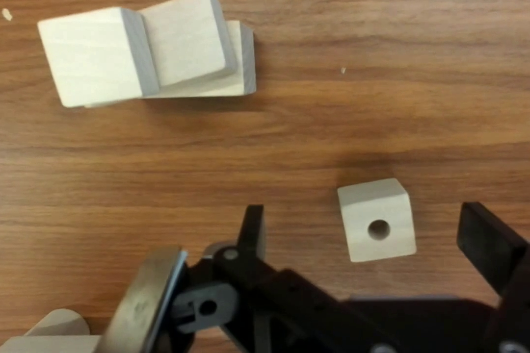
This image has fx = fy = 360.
Input: Determine whether the square block at 375,207 is wider than 4 cm.
Output: no
Input: Camera distance of the square block at 375,207?
Output: approx. 15.7 cm
